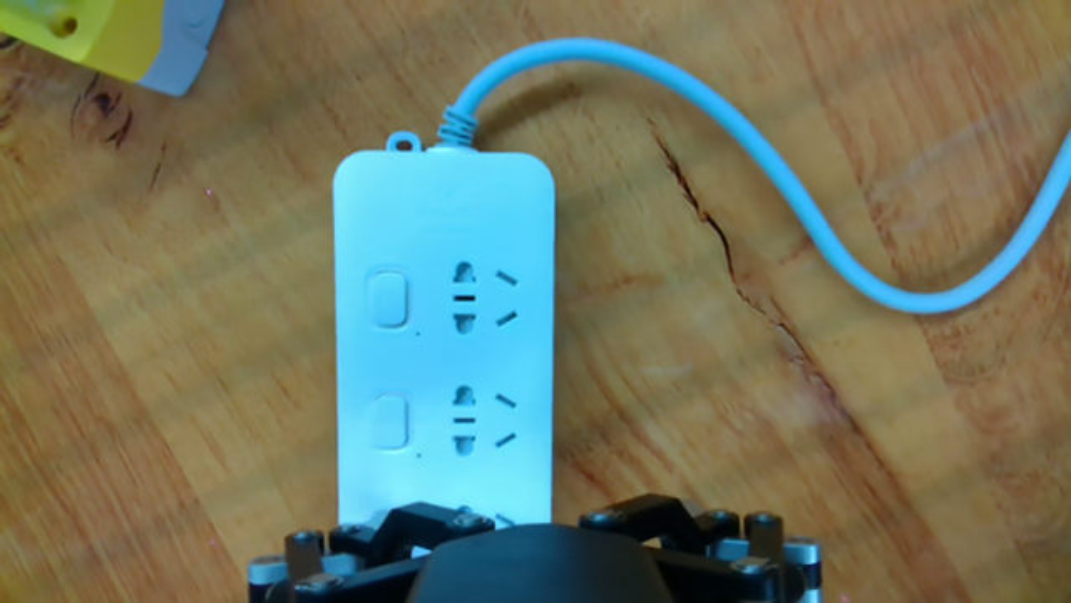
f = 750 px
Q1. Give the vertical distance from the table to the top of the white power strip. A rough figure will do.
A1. about 3 cm

